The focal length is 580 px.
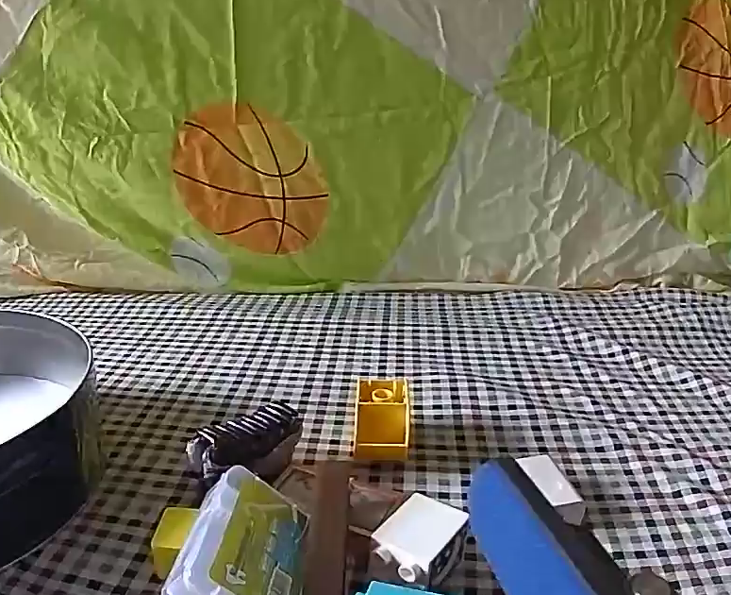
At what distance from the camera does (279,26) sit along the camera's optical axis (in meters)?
0.512

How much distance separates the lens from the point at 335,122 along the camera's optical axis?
54.7cm

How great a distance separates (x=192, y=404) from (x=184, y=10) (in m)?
0.374

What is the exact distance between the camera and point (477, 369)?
1.527 ft

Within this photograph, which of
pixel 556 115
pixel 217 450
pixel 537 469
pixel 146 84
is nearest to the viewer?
pixel 217 450

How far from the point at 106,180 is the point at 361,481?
418 mm

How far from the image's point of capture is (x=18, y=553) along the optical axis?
0.784 feet

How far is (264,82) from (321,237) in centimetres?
16.6

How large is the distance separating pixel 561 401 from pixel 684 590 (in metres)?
0.195

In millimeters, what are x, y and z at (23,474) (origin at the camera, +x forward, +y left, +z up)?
(238, 163, -89)

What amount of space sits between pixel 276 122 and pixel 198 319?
21.0 centimetres

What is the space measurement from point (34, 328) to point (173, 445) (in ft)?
0.500

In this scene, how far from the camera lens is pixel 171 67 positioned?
0.514 metres

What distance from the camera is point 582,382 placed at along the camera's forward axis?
0.445 metres

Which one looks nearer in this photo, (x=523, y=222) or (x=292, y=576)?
(x=292, y=576)

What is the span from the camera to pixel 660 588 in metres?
0.073

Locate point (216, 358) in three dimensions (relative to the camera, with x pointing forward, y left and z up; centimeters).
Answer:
(47.9, 12.5, -5.2)

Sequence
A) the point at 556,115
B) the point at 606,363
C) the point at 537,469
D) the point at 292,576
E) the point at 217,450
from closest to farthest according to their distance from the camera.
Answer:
1. the point at 292,576
2. the point at 217,450
3. the point at 537,469
4. the point at 606,363
5. the point at 556,115

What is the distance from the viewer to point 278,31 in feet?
1.682

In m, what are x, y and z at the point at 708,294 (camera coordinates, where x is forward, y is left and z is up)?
(0.572, -0.393, 0.003)

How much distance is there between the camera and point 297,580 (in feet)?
0.742

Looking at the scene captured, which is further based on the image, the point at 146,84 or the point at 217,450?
the point at 146,84

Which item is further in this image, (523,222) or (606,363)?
(523,222)
